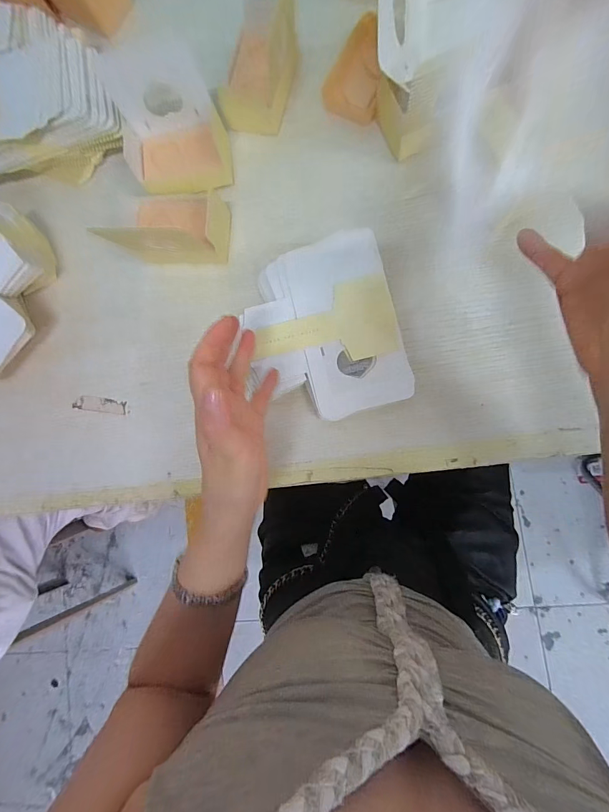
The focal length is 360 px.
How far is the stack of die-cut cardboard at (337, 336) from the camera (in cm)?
37.1
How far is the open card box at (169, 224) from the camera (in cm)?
38.0
